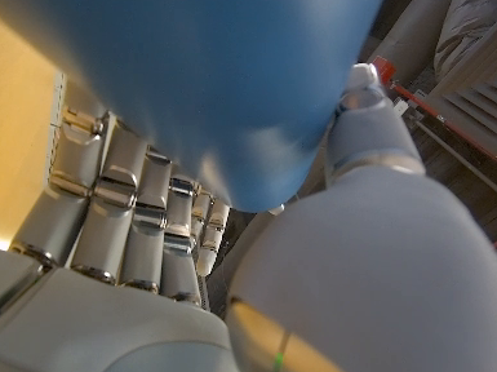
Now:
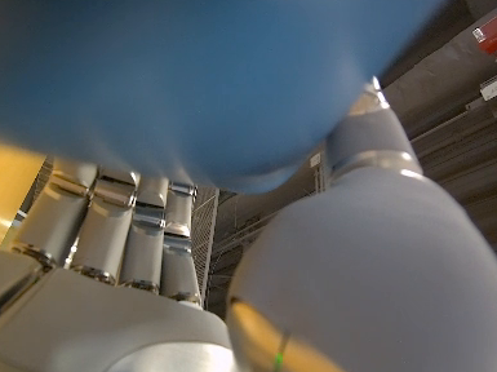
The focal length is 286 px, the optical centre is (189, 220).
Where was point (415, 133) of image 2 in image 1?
hidden
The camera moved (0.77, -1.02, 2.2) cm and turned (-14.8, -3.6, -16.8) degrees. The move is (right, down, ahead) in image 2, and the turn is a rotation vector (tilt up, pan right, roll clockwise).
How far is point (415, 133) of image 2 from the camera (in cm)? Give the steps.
Same point in image 1: hidden, so can't triangulate
Depth by eye: about 261.2 cm
